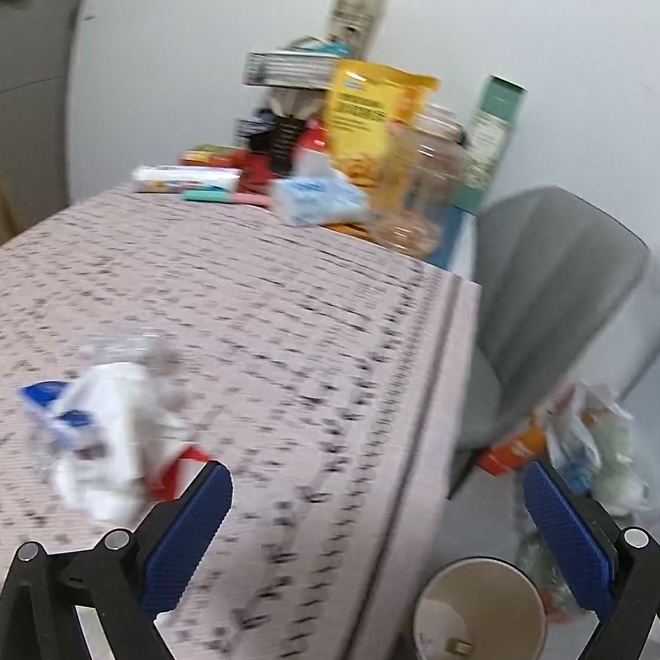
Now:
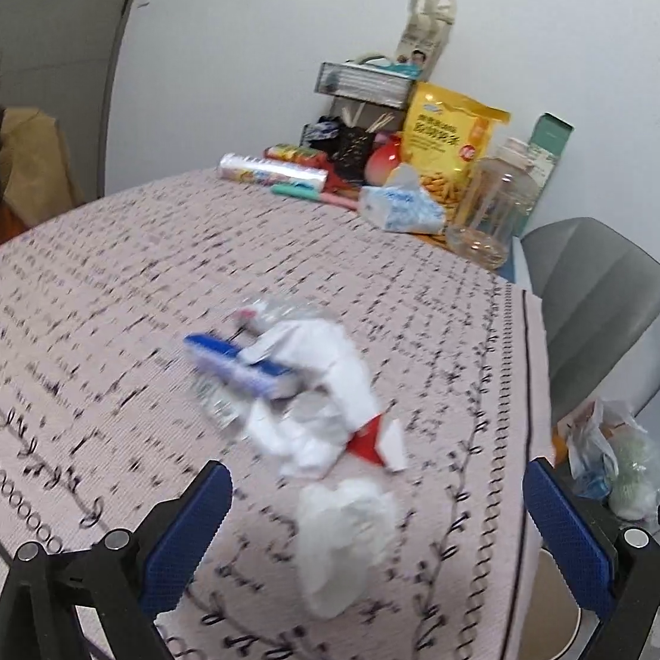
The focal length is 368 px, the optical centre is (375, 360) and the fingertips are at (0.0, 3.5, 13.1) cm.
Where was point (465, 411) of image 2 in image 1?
[317, 446]
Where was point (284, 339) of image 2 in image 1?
[81, 389]
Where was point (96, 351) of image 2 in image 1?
out of view
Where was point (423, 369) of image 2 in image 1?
[278, 395]
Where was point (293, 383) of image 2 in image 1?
[90, 434]
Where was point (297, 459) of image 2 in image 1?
[91, 514]
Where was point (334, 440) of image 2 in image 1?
[124, 494]
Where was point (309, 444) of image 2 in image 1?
[98, 499]
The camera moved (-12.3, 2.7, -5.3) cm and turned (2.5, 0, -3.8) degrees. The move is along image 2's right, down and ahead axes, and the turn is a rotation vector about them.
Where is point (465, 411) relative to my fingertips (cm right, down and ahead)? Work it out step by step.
Same point in image 1: (317, 446)
Lens distortion: small
Corrected for the turn = (317, 446) rotated by (-2.5, 0, 3.8) degrees = (310, 459)
Disparity in x = 310 - 465 = -155 px
Pixels from centre = 310 - 375 = -65 px
Depth = (focal length * move right - pixels from centre * move ahead) / disparity = (368 * (-12.3) - (-65) * (-5.3)) / (-155) = (-4526.4 - 344.5) / (-155) = -4870.9 / (-155) = 31.4 cm
Right of the camera: about 7.9 cm
Down from the camera: about 4.4 cm
Offset = (right, down, depth) - fingertips = (7.9, 4.4, 31.4) - (0.0, 3.5, 13.1) = (7.9, 0.9, 18.3) cm
Between the fingers? no
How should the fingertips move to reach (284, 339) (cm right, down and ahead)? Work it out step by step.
Same point in image 1: (81, 389)
Lens distortion: too large to triangulate
Depth: about 22.3 cm
Right of the camera = (x - centre x) * depth / focal length = (284 - 375) * 22.3 / 368 = -5.5 cm
Down from the camera = (y - centre y) * depth / focal length = (339 - 360) * 22.3 / 368 = -1.3 cm
Offset = (right, down, depth) - fingertips = (-5.5, -1.3, 22.3) - (0.0, 3.5, 13.1) = (-5.5, -4.8, 9.2) cm
Between the fingers? no
